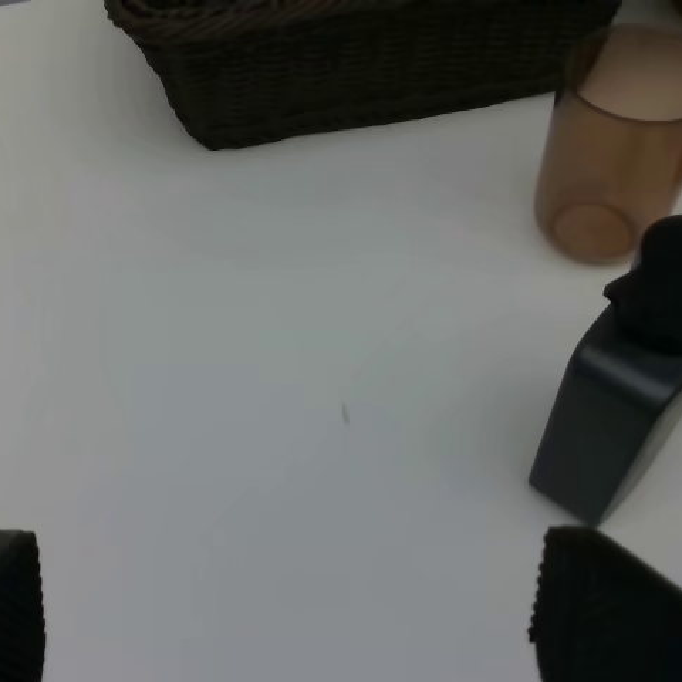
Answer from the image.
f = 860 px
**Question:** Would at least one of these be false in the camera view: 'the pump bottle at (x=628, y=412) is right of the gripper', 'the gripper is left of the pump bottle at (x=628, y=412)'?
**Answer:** no

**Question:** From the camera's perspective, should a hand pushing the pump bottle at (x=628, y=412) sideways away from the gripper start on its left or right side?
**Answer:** left

